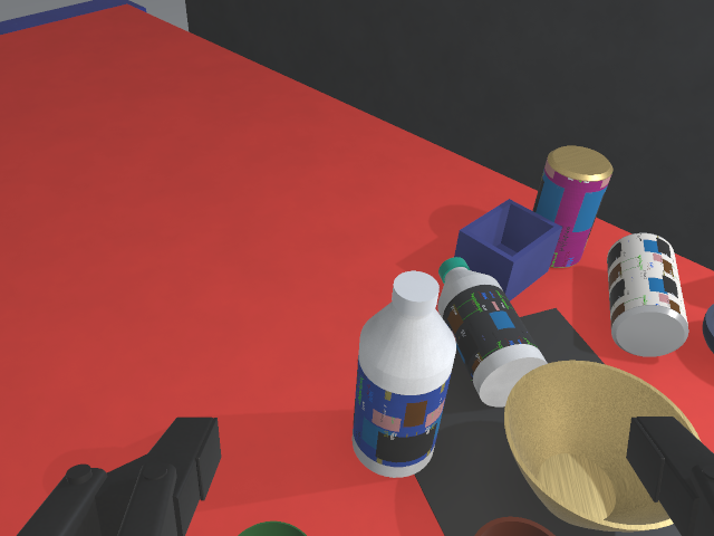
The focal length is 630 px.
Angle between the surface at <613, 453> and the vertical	31 degrees
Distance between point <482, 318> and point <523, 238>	18 cm
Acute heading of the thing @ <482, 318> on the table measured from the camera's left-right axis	76 degrees
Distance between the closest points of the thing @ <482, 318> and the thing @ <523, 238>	1 cm
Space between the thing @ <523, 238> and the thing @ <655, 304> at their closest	6 cm
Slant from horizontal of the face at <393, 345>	58 degrees
